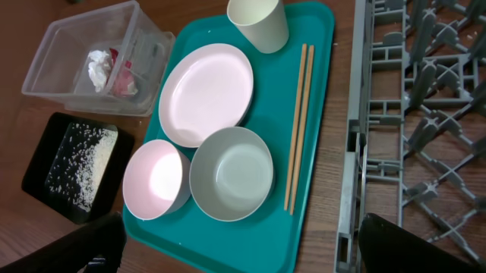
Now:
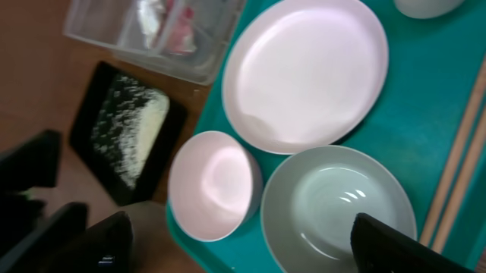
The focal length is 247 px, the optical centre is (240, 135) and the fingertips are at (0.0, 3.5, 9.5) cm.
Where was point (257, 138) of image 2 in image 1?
[186, 142]
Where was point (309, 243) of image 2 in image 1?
[226, 201]
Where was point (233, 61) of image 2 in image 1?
[165, 93]
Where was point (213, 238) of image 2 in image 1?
[154, 216]
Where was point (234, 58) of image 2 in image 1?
[165, 91]
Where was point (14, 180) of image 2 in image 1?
out of view
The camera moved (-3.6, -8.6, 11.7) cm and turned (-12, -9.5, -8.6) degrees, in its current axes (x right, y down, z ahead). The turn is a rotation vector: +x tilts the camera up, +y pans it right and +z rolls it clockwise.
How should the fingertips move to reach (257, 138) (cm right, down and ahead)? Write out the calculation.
In image 1: (186, 142)
Lens distortion: small
Corrected for the turn = (186, 142) rotated by (12, 9.5, 8.6) degrees = (231, 85)
Parallax in y = 85 - 138 = -53 px
Pixels from centre = 85 - 135 = -50 px
Depth = (focal length * move down - pixels from centre * move ahead) / parallax = (247 * (-8.6) - (-50) * 11.7) / (-53) = (-2124.2 - (-585)) / (-53) = -1539.2 / (-53) = 29.0 cm
Right of the camera = (x - centre x) * depth / focal length = (257 - 240) * 29.0 / 247 = 2.0 cm
Down from the camera = (y - centre y) * depth / focal length = (138 - 135) * 29.0 / 247 = 0.4 cm
Offset = (right, down, depth) - fingertips = (2.0, 0.4, 29.0) - (0.0, 3.5, 9.5) = (2.0, -3.1, 19.5) cm
Would the fingertips close on that exact spot? no
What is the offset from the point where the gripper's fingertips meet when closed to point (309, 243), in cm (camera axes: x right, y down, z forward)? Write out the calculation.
In image 1: (226, 201)
Lens distortion: small
Corrected for the turn = (226, 201) rotated by (12, 9.5, 8.6) degrees = (261, 148)
Parallax in y = 148 - 243 = -95 px
Pixels from centre = 148 - 135 = 13 px
Depth = (focal length * move down - pixels from centre * move ahead) / parallax = (247 * (-8.6) - 13 * 11.7) / (-95) = (-2124.2 - 152.1) / (-95) = -2276.3 / (-95) = 24.0 cm
Right of the camera = (x - centre x) * depth / focal length = (309 - 240) * 24.0 / 247 = 6.7 cm
Down from the camera = (y - centre y) * depth / focal length = (243 - 135) * 24.0 / 247 = 10.5 cm
Offset = (right, down, depth) - fingertips = (6.7, 10.5, 24.0) - (0.0, 3.5, 9.5) = (6.7, 7.0, 14.5) cm
Would the fingertips close on that exact spot? no
